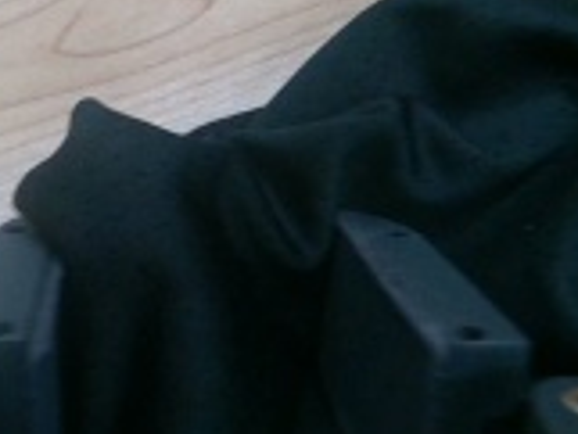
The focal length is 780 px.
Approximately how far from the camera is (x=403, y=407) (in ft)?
0.251

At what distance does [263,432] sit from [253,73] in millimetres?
70

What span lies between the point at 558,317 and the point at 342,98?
0.043 m

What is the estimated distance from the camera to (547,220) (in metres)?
0.125

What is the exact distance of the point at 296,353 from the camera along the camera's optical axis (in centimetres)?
9.7

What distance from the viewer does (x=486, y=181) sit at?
124 millimetres

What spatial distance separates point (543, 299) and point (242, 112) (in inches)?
2.11

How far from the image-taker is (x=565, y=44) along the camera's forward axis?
143 millimetres

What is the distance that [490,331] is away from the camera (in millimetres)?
74

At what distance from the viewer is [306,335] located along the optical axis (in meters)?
0.097

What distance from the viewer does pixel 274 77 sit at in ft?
0.454

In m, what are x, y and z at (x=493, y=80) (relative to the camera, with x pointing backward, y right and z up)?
(-0.137, 0.032, 0.022)

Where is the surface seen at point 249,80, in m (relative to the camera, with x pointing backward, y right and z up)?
(-0.138, -0.007, 0.024)

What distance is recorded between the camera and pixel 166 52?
0.135 metres

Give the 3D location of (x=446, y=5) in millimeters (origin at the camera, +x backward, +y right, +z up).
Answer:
(-137, 25, 35)
